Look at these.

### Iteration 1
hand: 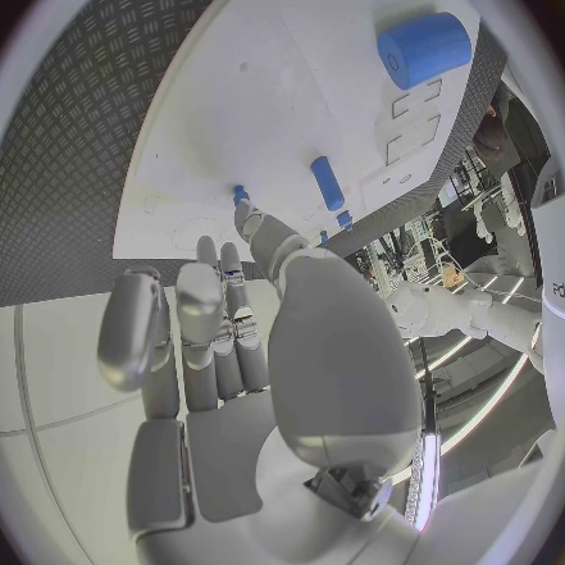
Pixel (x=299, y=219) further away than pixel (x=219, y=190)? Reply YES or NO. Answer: YES

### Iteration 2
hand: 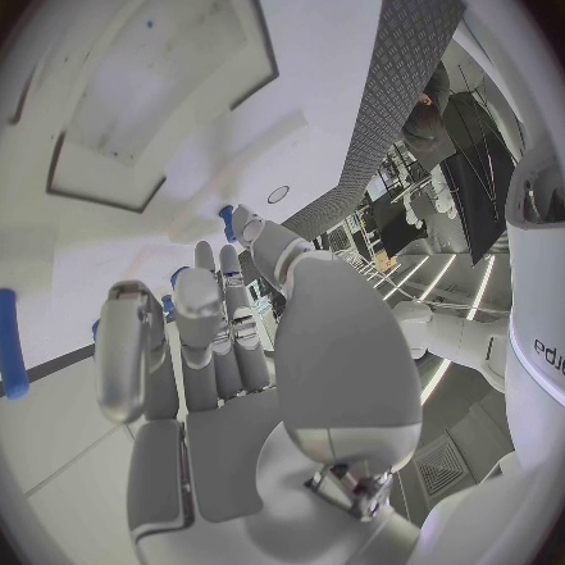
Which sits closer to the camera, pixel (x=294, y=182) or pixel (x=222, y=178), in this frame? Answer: Pixel (x=222, y=178)

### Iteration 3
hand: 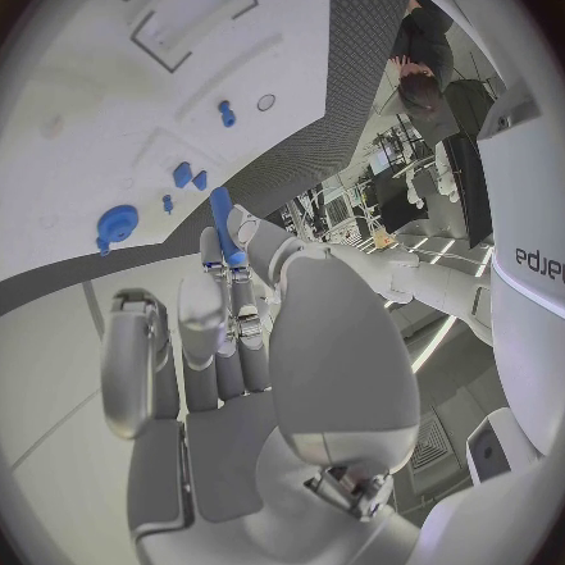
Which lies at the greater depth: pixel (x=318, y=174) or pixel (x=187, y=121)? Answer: Pixel (x=318, y=174)
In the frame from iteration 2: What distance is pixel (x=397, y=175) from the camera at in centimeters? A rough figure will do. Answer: 203 cm
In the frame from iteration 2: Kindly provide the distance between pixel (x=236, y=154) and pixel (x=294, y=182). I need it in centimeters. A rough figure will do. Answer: 8 cm
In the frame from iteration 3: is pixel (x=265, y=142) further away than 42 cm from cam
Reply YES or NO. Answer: NO
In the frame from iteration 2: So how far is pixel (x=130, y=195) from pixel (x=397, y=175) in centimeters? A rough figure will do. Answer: 290 cm
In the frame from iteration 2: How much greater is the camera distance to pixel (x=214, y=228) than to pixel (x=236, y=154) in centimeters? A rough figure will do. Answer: 6 cm
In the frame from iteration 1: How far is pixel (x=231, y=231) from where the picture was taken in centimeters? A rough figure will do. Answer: 22 cm
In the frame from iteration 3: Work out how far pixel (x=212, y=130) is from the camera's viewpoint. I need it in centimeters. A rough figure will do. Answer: 16 cm
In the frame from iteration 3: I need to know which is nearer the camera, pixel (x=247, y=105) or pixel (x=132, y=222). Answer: Pixel (x=247, y=105)
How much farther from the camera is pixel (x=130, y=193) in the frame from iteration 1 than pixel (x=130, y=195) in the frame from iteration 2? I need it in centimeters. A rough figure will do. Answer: 5 cm
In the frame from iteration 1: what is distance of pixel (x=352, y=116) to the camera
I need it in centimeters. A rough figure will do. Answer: 11 cm
